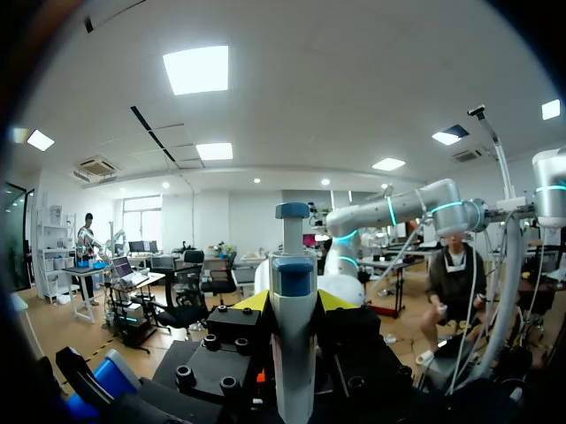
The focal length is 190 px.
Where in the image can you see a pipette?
[294, 354]

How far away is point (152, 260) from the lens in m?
4.000

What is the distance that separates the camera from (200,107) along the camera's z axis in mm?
1686

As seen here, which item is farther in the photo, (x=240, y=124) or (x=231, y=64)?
(x=240, y=124)

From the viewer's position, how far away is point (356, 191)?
6334 millimetres

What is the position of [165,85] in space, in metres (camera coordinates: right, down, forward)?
(-1.236, -1.335, 1.149)

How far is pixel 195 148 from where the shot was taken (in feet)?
8.695

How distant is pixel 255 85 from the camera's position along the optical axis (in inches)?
59.89

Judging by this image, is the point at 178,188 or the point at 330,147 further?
the point at 178,188

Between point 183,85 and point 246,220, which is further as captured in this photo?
point 246,220

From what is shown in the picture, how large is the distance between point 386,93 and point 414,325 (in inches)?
107.59

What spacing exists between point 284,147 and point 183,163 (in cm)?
200.0

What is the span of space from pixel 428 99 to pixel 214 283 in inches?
148.47

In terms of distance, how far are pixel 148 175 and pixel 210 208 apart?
2.098m

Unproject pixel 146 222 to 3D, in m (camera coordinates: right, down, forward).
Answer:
(-4.363, 0.026, 4.390)

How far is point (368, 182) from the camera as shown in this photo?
205.68 inches

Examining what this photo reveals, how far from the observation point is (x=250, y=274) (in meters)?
1.996

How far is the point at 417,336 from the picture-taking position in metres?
1.365
